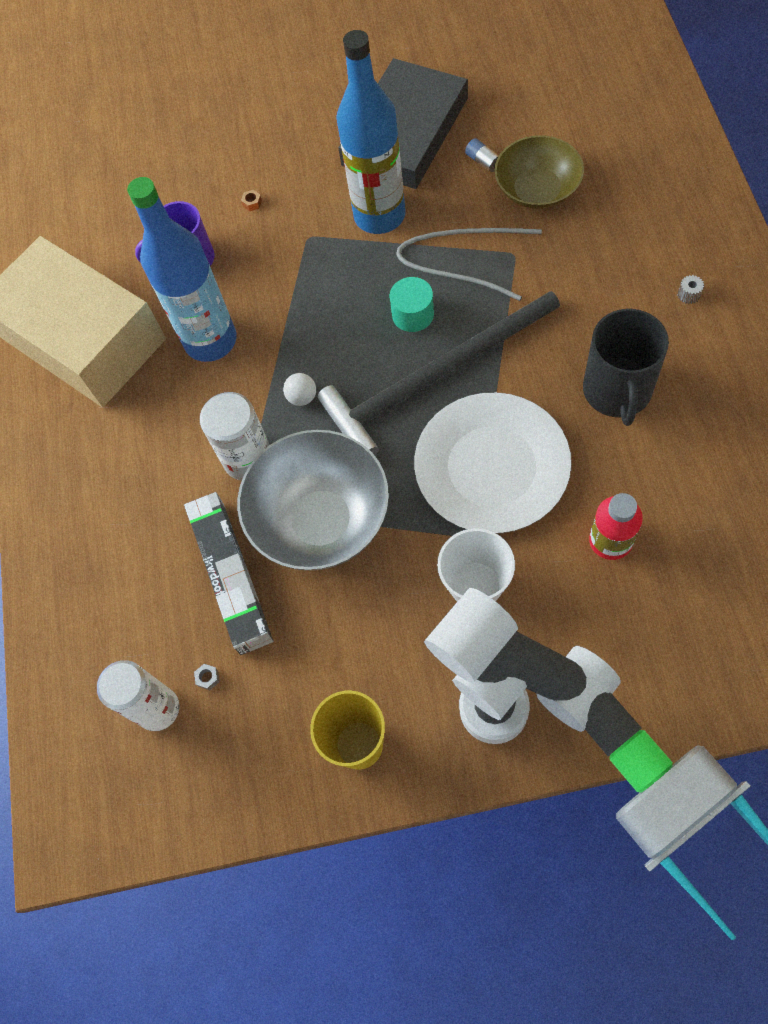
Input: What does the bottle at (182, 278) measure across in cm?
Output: I'd put it at 7.4 centimetres.
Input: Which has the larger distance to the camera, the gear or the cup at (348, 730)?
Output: Farther: the gear
